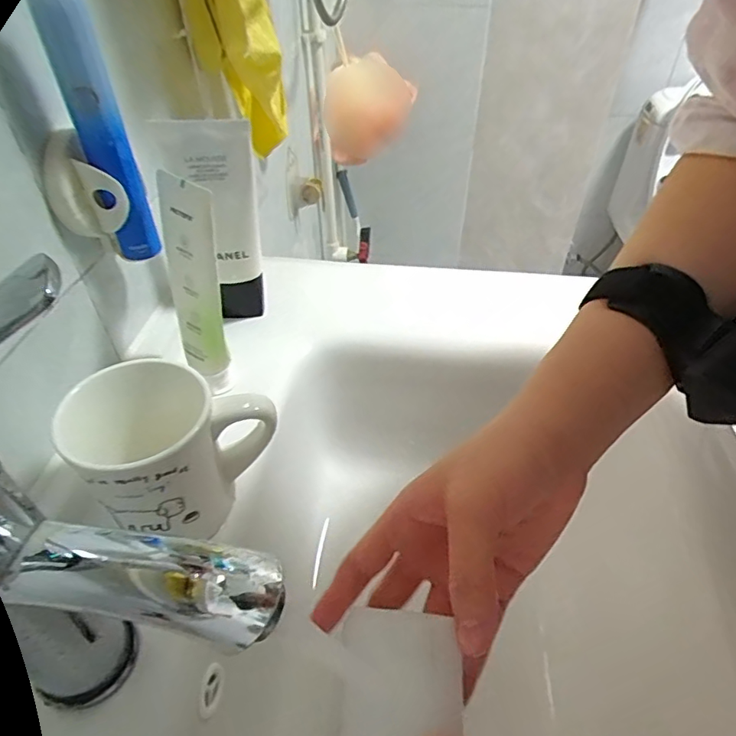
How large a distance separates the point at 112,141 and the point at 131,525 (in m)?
0.229

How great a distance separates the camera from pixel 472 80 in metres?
1.168

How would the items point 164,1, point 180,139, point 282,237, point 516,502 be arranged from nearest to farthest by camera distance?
1. point 516,502
2. point 180,139
3. point 164,1
4. point 282,237

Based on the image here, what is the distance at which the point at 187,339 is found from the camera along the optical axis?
39.9 centimetres

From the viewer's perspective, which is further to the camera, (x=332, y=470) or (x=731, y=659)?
(x=332, y=470)

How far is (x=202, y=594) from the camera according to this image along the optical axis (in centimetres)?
19.2

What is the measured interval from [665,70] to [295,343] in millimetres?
1449

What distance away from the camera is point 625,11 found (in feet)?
3.467

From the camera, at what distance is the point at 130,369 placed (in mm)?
314

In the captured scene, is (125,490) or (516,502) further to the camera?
(125,490)

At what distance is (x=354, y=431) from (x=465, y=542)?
0.269 meters

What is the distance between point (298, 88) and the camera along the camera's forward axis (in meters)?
0.899

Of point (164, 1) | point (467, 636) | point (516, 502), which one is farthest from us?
point (164, 1)

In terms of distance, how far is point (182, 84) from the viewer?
0.485 meters

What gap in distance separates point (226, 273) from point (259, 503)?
0.675ft

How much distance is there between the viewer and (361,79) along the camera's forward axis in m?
0.996

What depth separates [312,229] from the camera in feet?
3.569

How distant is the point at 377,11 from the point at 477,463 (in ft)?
3.479

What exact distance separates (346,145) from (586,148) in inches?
23.44

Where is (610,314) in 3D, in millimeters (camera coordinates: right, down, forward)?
(132, -29, 286)

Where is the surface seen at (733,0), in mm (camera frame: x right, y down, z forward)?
(170, -171, 243)

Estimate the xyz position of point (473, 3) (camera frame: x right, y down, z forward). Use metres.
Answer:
(0.217, -0.751, 1.078)

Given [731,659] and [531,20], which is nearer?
[731,659]
